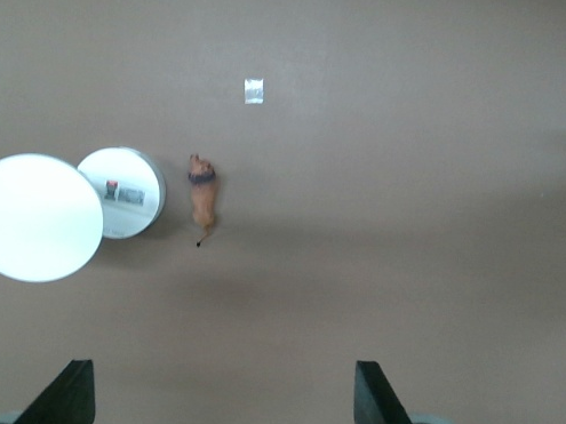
Query: Along the viewing direction, how far away is the spot at pixel (x=556, y=399)? Roughly is fine. Use a full sentence.
Result: The spot at pixel (x=556, y=399) is at a depth of 67 cm.
Query: is the spot at pixel (x=380, y=124) nearer to camera compared to the spot at pixel (x=13, y=229)
Result: no
Query: Distance between the spot at pixel (x=237, y=140) and the spot at pixel (x=6, y=414) please
Roughly is fine. Use a full sentence.
Result: The distance of the spot at pixel (x=237, y=140) from the spot at pixel (x=6, y=414) is about 54 cm.
Query: Distance from camera to the spot at pixel (x=138, y=242): does it exceed 80 cm?
Result: no
